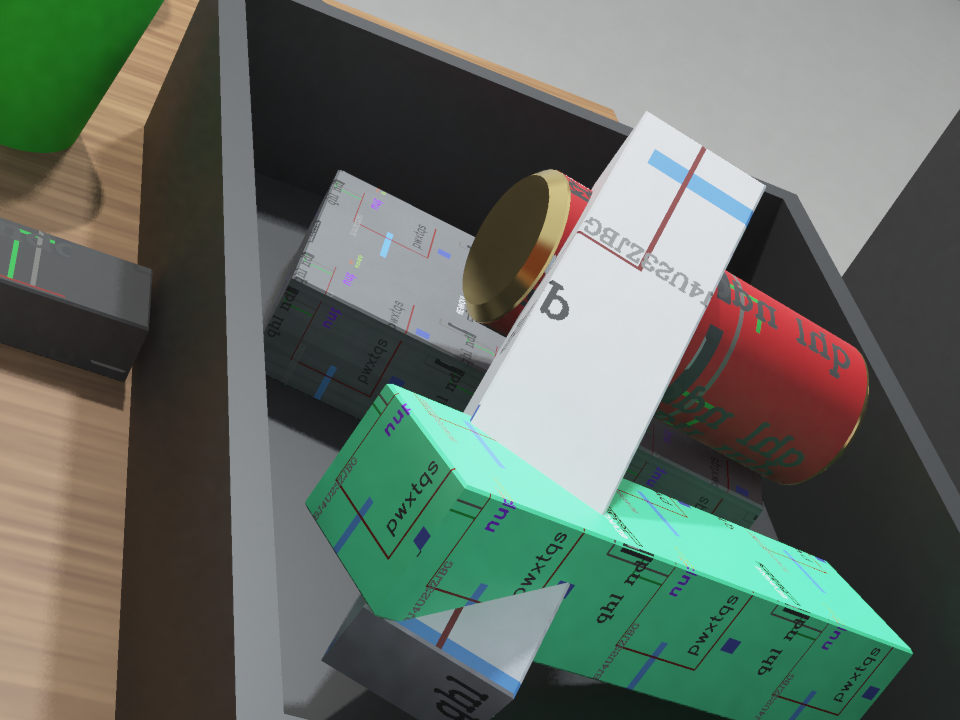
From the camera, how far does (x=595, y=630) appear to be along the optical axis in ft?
1.505

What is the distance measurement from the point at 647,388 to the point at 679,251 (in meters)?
0.048

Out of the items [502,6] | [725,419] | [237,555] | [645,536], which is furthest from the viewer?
[502,6]

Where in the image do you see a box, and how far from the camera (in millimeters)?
[623,567], 450 millimeters

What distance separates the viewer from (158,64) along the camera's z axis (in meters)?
0.729

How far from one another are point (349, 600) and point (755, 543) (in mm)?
123

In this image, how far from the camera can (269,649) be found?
36.5 centimetres

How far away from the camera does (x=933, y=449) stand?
23.64 inches

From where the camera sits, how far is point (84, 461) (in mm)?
506

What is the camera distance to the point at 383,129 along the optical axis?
684 millimetres

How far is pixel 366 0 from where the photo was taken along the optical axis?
2.700m

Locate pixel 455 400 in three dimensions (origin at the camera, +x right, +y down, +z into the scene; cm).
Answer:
(-0.8, 1.3, 57.6)

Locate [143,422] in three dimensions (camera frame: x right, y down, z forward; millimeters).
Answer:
(-98, 18, 512)

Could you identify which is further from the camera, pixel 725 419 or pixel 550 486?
pixel 725 419

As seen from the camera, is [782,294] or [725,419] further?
[782,294]

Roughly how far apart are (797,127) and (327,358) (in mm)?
2745

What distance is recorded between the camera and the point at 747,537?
529 mm

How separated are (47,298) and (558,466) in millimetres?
169
